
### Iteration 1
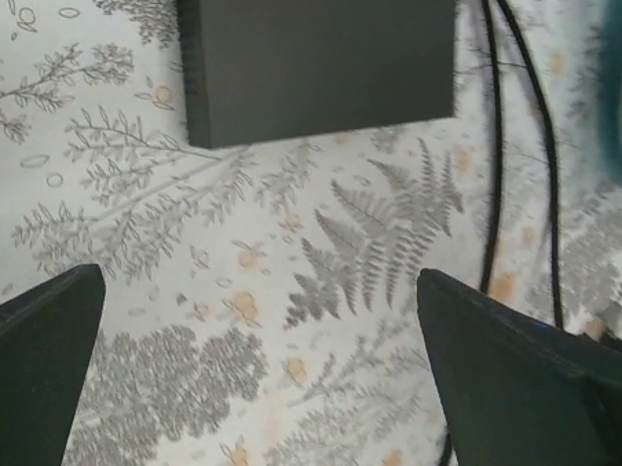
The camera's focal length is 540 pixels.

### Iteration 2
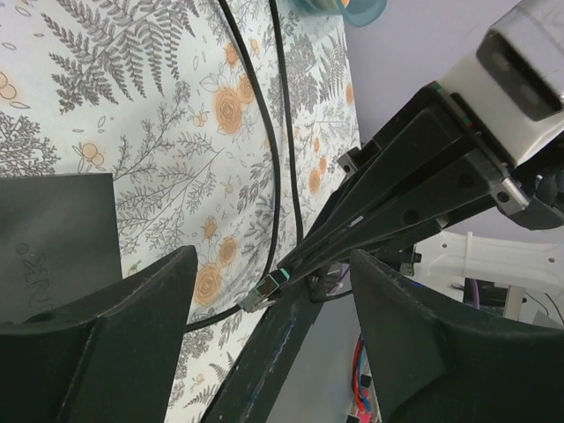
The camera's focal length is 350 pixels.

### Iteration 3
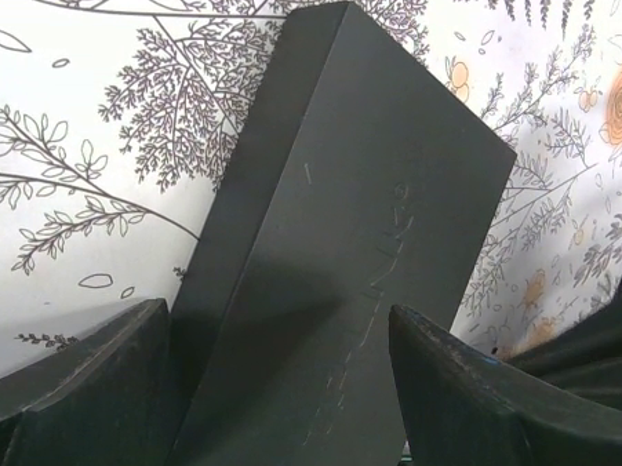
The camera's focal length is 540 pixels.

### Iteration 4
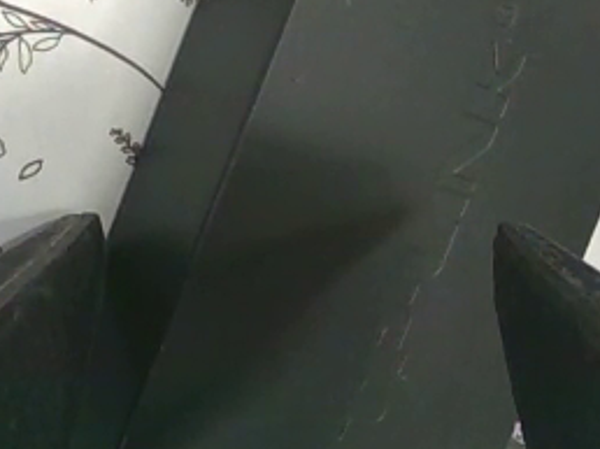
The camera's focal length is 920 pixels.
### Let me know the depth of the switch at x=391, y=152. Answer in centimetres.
15.2

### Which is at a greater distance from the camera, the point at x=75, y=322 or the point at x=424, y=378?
point at x=424, y=378

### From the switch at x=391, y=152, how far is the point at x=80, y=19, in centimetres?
5.5

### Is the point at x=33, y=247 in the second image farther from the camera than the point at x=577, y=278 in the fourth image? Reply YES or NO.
YES.

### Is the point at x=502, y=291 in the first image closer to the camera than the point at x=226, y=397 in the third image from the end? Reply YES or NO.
NO.

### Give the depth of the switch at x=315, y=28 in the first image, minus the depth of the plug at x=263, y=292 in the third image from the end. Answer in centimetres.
7.7

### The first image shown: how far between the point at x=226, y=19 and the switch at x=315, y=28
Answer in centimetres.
4.7

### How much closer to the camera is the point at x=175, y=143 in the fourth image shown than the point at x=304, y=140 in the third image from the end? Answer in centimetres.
34.7

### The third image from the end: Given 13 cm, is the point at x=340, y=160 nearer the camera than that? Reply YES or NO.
NO.

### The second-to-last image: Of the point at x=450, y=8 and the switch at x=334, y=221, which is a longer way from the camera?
point at x=450, y=8

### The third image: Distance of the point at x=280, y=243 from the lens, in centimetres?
14.0

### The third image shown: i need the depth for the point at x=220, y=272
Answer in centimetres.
14.0

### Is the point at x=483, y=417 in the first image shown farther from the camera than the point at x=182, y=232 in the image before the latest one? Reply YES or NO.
NO.

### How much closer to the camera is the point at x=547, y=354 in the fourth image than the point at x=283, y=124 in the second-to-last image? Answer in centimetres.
2.1

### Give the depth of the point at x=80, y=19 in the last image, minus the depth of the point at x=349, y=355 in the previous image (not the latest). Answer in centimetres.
-2.6

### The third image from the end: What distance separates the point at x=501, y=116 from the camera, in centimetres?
16.4

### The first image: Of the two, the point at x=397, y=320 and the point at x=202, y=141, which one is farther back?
point at x=397, y=320

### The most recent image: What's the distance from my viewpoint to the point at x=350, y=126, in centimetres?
14.5

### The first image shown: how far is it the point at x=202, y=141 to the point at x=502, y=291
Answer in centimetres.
29.0

